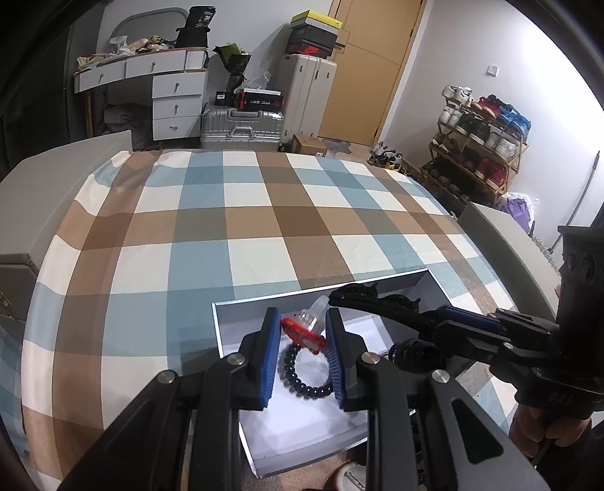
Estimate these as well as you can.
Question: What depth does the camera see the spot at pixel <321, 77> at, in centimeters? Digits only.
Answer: 115.6

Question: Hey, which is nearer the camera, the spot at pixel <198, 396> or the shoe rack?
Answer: spot at pixel <198, 396>

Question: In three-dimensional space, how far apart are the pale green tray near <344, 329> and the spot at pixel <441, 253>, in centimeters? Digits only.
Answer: No pale green tray in this image.

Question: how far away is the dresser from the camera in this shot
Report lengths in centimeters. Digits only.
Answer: 93.9

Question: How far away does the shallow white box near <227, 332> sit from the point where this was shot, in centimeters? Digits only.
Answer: 14.6

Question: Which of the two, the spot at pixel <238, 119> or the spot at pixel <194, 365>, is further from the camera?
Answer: spot at pixel <238, 119>

